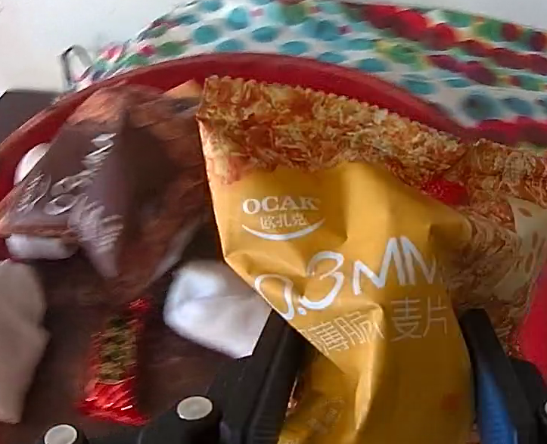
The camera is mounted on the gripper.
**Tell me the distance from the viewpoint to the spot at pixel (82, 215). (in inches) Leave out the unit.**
6.6

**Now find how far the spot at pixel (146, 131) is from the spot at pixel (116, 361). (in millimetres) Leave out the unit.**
97

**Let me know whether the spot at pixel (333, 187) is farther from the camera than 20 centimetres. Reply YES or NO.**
NO.

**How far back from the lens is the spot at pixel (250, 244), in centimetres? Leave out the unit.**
10.3

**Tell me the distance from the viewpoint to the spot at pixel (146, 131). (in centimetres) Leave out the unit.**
17.2

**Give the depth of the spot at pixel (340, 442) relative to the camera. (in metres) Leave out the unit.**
0.083

